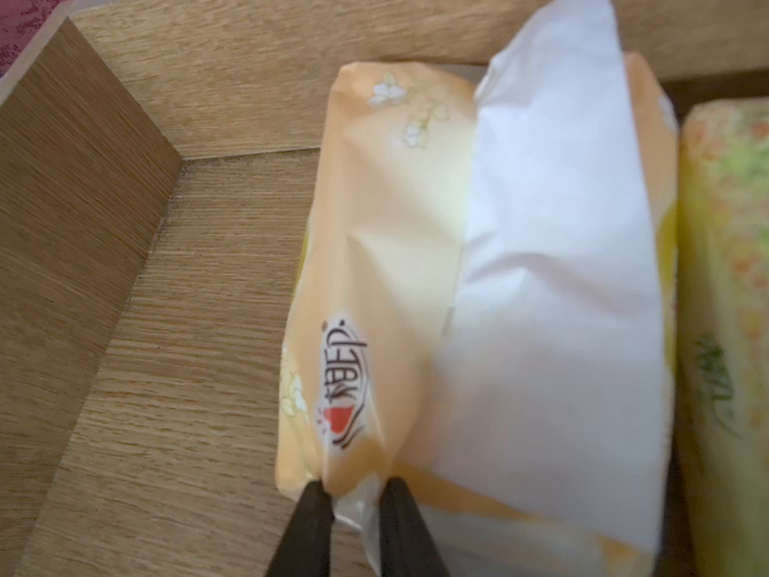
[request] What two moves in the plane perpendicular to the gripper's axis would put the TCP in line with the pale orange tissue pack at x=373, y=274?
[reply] Right 0.5cm and up 4.3cm.
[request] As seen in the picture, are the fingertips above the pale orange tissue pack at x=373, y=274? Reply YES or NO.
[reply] NO.
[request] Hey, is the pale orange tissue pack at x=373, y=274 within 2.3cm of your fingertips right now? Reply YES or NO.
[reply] NO.
